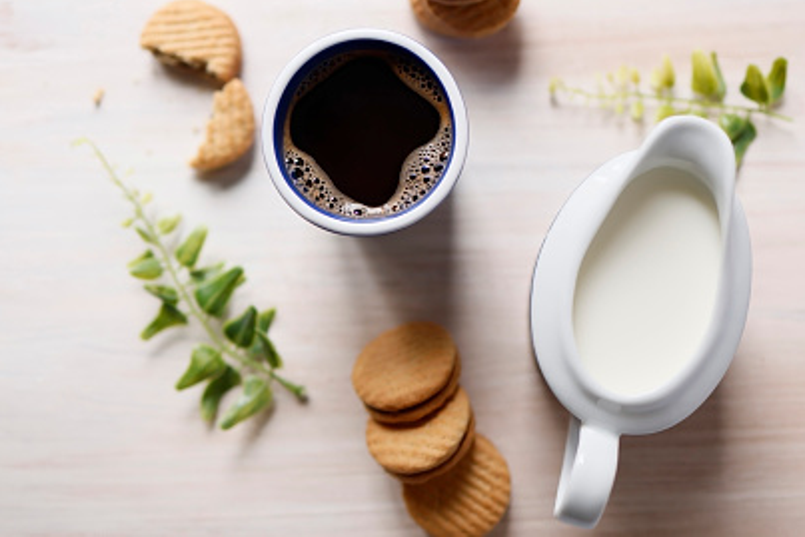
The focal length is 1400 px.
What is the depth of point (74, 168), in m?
0.625
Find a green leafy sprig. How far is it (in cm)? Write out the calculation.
Position in the image: (206, 308)
Endpoints: (86, 140), (262, 408)
Size in the image = √((262 - 86)² + (408 - 140)²) = 321 px
Actual size ≈ 14.0 cm
Distance = focal length · actual size / size in the image = 1400 · 14.0 / 321 = 61.1 cm
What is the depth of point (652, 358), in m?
0.548
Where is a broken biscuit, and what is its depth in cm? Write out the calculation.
Position in the image: (194, 38)
Endpoints: (148, 20), (242, 58)
Size in the image = √((242 - 148)² + (58 - 20)²) = 101 px
Actual size ≈ 4.4 cm
Distance = focal length · actual size / size in the image = 1400 · 4.4 / 101 = 61.0 cm
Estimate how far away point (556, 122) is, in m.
0.618
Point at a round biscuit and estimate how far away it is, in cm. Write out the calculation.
Position in the image: (470, 12)
Endpoints: (416, 16), (520, 0)
Size in the image = √((520 - 416)² + (16 - 0)²) = 105 px
Actual size ≈ 4.5 cm
Distance = focal length · actual size / size in the image = 1400 · 4.5 / 105 = 60.0 cm
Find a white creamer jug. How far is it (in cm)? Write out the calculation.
Position in the image: (640, 300)
Endpoints: (576, 524), (692, 116)
Size in the image = √((692 - 576)² + (524 - 116)²) = 424 px
Actual size ≈ 16.5 cm
Distance = focal length · actual size / size in the image = 1400 · 16.5 / 424 = 54.5 cm
